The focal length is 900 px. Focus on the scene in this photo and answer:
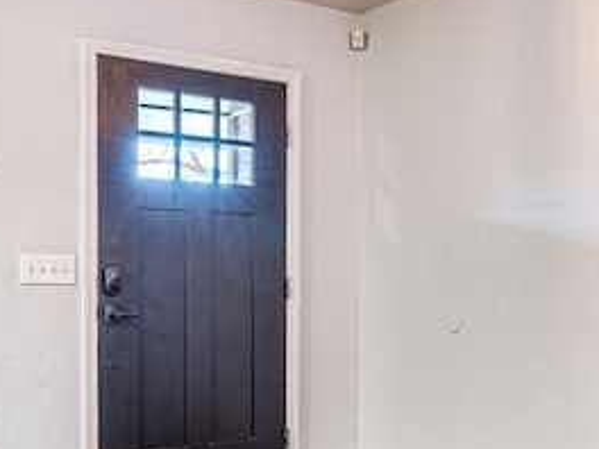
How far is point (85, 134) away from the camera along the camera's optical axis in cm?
397

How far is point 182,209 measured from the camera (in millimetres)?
4171

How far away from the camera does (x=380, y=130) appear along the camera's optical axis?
4.54m

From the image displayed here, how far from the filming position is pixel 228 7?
4353 millimetres

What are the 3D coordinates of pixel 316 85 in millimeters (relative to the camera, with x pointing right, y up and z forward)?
(96, 684, 4589)

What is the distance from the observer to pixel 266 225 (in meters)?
4.39

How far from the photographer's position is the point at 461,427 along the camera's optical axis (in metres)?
3.89

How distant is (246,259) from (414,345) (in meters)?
0.90

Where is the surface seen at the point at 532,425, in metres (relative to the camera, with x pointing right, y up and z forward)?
(0.94, -0.81, 3.50)

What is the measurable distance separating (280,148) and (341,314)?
2.90 ft

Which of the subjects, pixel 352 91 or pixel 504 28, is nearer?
pixel 504 28

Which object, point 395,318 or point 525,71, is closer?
point 525,71

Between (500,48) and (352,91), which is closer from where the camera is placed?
(500,48)

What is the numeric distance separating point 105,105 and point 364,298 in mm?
1553

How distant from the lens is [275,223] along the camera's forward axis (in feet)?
14.5

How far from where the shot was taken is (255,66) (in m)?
4.39

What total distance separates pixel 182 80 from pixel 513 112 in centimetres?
150

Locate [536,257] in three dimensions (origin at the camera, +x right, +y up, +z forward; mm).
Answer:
(955, -130, 3538)

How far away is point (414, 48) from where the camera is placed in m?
4.33

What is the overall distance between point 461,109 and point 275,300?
1273 millimetres

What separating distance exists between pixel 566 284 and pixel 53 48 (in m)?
2.30
